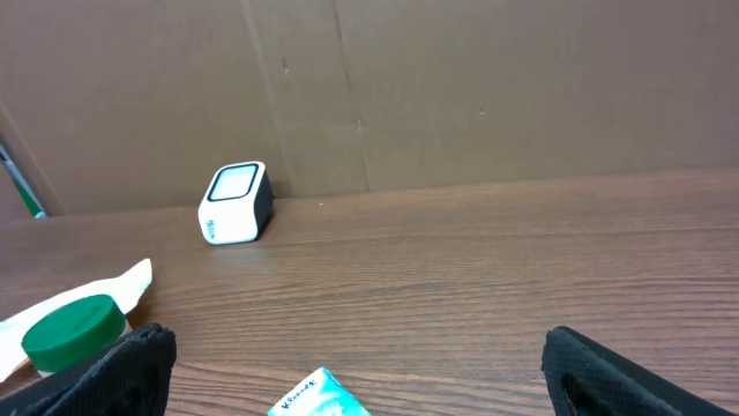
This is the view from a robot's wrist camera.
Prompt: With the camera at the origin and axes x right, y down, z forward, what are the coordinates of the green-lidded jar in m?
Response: (-0.228, 0.098, 0.299)

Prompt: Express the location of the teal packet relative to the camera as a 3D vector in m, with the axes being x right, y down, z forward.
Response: (-0.033, 0.136, 0.264)

